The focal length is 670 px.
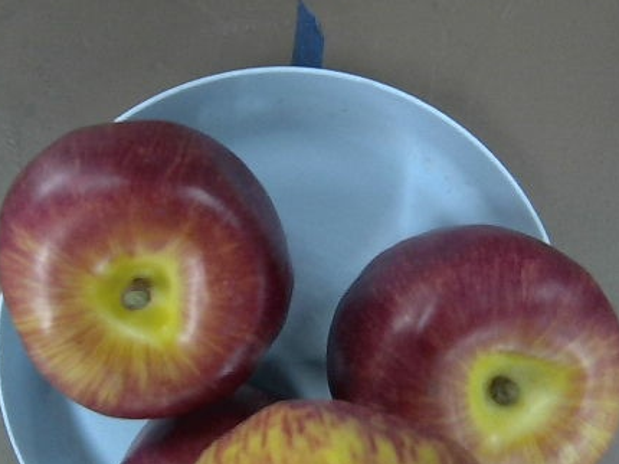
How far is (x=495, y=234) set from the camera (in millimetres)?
176

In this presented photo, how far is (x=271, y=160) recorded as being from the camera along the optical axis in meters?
0.217

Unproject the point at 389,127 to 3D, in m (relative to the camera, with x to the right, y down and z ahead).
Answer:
(0.025, -0.032, 0.211)

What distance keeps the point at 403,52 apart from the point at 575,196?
0.249 feet

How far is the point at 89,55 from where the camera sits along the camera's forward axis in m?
0.216

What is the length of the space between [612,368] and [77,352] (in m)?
0.129

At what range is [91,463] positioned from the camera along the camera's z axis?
0.725 ft

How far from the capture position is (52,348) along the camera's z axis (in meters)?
0.155

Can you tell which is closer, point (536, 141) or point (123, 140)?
point (123, 140)

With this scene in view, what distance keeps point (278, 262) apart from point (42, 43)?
0.378 feet

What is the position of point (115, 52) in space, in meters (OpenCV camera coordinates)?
(-0.062, -0.058, 0.216)

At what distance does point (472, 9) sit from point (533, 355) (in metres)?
0.118

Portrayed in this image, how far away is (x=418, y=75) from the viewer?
223 millimetres

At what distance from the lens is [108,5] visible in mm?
214

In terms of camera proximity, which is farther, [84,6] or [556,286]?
[84,6]

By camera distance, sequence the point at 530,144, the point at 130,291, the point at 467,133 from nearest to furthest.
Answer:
1. the point at 130,291
2. the point at 467,133
3. the point at 530,144

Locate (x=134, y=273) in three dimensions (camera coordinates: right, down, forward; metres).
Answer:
(-0.041, 0.010, 0.154)

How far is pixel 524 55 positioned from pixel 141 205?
0.141 metres

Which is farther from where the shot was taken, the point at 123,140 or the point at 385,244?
the point at 385,244

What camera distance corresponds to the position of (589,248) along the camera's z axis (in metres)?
0.234

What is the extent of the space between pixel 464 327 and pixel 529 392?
24mm

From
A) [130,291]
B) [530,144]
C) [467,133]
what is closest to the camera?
[130,291]

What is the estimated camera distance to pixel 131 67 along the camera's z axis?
8.54 inches
